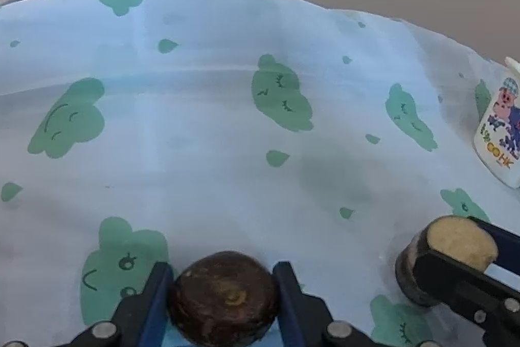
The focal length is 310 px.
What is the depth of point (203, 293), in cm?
10.1
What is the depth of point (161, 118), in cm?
18.7
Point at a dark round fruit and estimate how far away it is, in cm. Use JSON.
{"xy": [224, 305], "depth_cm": 9.7}
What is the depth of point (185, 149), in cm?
17.5
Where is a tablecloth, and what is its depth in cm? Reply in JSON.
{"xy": [179, 128], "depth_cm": 18.4}
